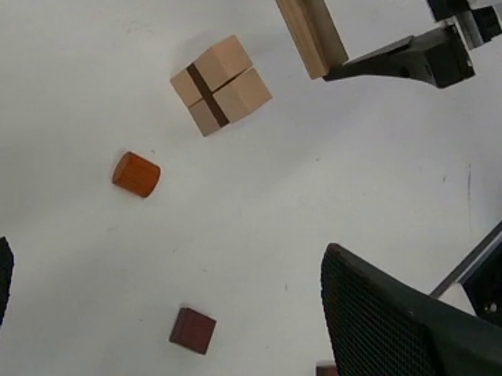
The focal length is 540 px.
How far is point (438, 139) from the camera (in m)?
0.649
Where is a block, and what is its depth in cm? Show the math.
Pixel: (194, 328)
Endpoints: (187, 348), (199, 313)
Apparent size = √((199 - 187)² + (348 - 313)²) = 37 px
Physical size ≈ 3.0 cm
Depth = focal length × physical size / apparent size = 540 × 3.0 / 37 = 43.8 cm
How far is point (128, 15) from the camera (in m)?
0.481
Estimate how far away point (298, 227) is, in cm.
52.6
